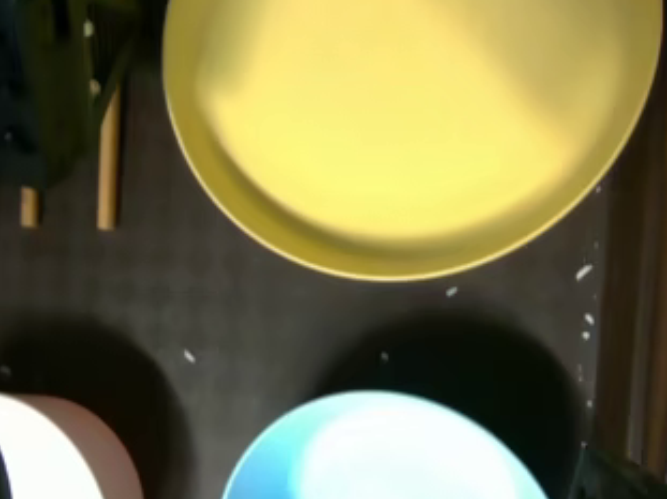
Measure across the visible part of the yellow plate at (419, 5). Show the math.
Real size: about 18.3 cm
Opposite edges: (164, 73), (653, 73)
Size in the image = 653 - 164 = 489 px
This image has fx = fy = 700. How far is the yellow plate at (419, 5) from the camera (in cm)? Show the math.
Distance from the camera = focal length * real size / size in the image = 700 * 18.3 / 489 = 26.2 cm
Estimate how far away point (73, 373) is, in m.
0.323
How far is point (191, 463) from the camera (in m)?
0.304
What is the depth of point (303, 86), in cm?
28.9
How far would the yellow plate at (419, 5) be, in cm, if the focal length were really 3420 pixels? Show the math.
Distance from the camera = focal length * real size / size in the image = 3420 * 18.3 / 489 = 128.0 cm
